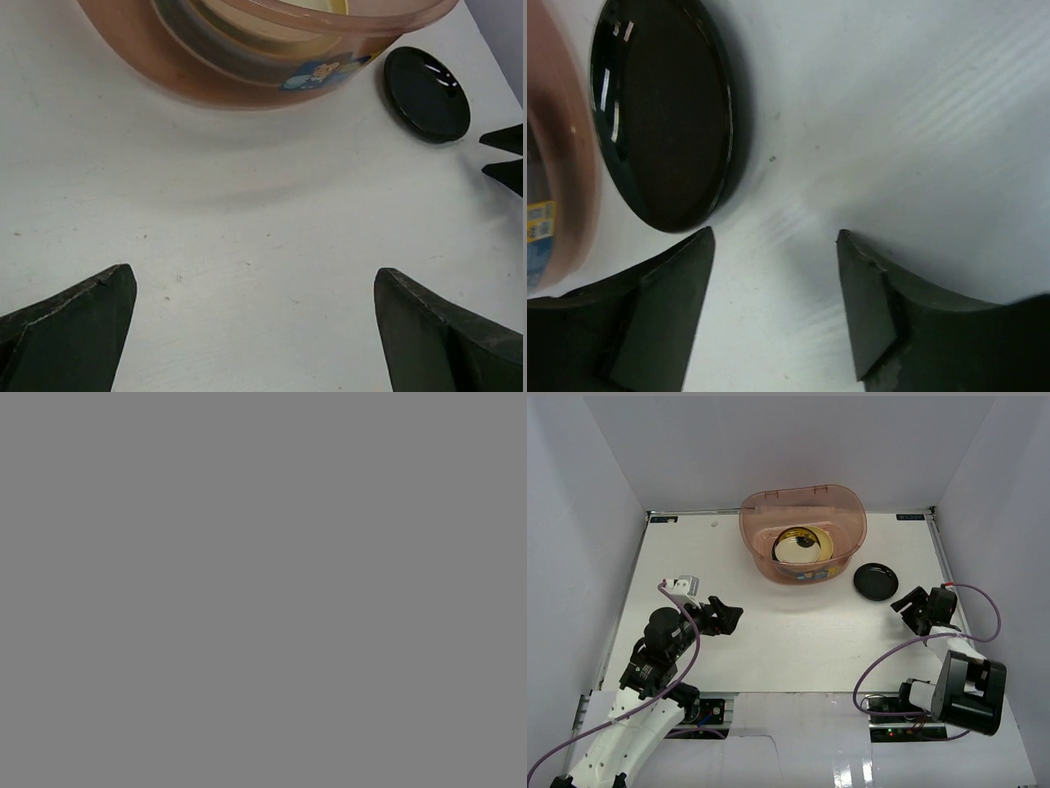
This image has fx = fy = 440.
What's the forward offset of the bin at 254,60 from the fingertips along the tool axis?
[A] 525mm
[B] 278mm
Answer: [B] 278mm
